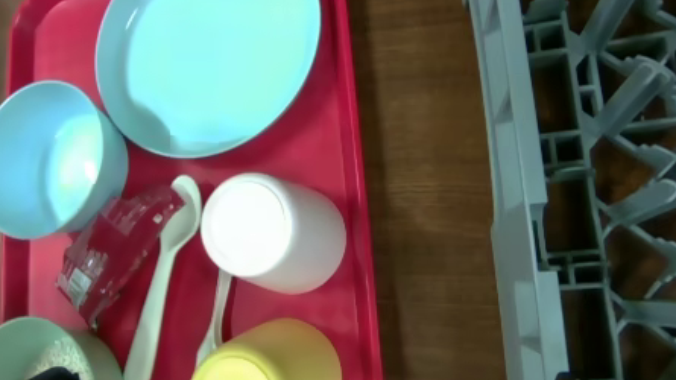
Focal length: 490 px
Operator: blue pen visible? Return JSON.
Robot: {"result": false}
Operator: Find the distance between the grey rack and the camera. Report lengths in centimeters. Round it. Return JSON.
Robot: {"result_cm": 28}
Operator: Estimate the distance between the camera and pixel (371, 228). Report lengths in centimeters. Round it. Return JSON.
Robot: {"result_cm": 33}
Operator: Quick one: depth of pixel (675, 294), in centimeters? Round it. Return JSON.
Robot: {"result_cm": 28}
